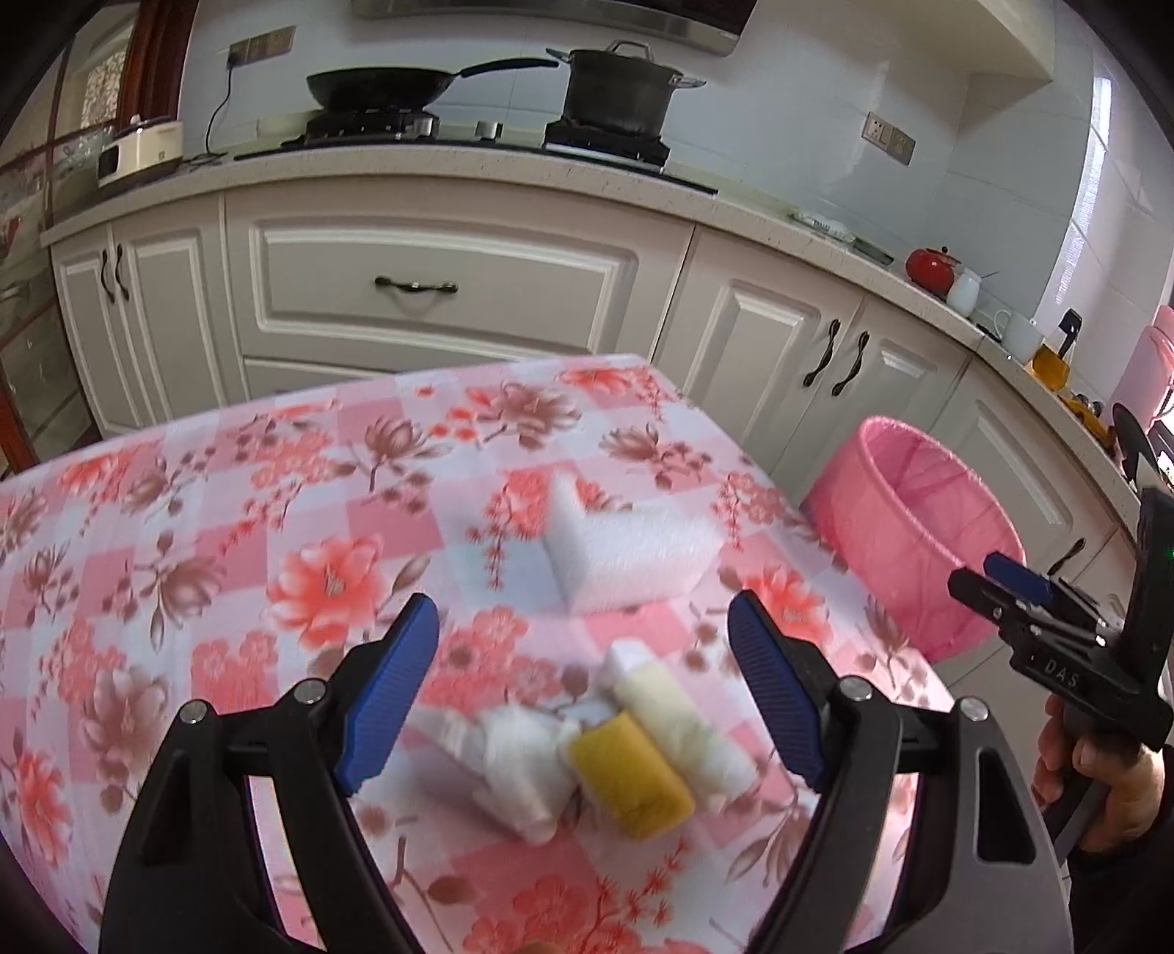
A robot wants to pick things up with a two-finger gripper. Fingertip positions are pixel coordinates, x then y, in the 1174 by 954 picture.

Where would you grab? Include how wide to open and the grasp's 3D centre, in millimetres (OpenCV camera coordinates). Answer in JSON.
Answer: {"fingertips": [[458, 798], [658, 735]], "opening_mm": 88, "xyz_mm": [-8, 114, 154]}

